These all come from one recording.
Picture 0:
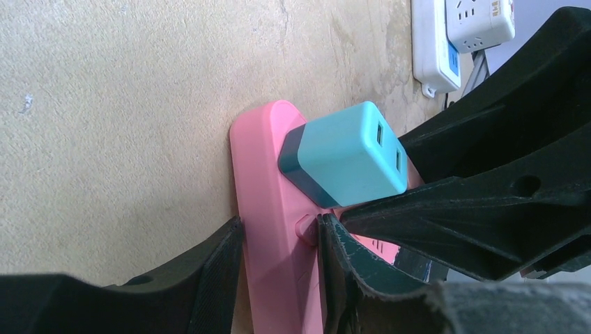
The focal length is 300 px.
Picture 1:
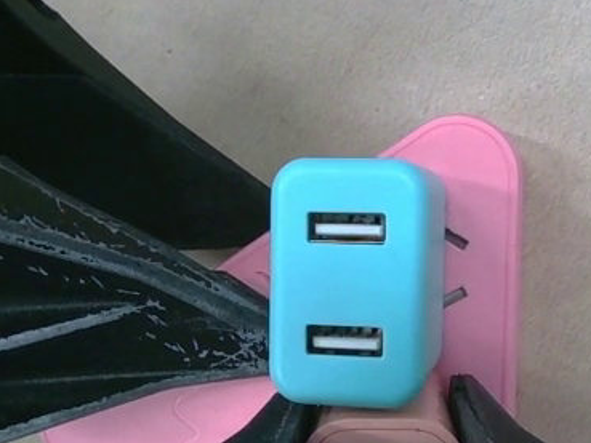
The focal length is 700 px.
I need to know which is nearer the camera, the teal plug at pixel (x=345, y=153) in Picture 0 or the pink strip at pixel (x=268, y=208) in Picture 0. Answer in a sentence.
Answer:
The nearer to the camera, of the teal plug at pixel (x=345, y=153) in Picture 0 and the pink strip at pixel (x=268, y=208) in Picture 0, is the teal plug.
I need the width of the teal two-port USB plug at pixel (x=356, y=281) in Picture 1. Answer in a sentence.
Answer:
Measured across, the teal two-port USB plug at pixel (x=356, y=281) in Picture 1 comes to 2.8 cm.
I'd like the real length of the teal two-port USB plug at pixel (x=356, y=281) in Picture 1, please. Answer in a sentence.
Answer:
Measured end to end, the teal two-port USB plug at pixel (x=356, y=281) in Picture 1 is approximately 3.9 cm.
